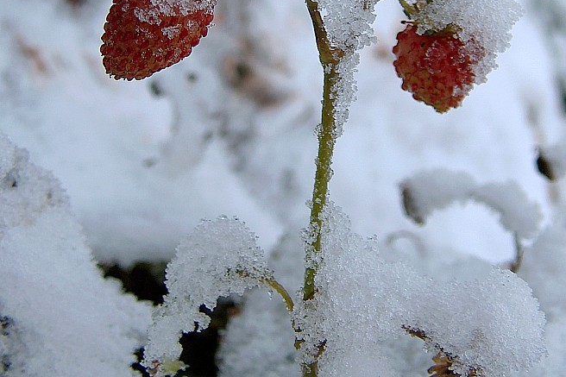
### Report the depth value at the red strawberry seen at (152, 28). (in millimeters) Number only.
110

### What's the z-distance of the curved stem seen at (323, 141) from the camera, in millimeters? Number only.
114

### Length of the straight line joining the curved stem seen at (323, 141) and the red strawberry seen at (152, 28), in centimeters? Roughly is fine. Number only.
2

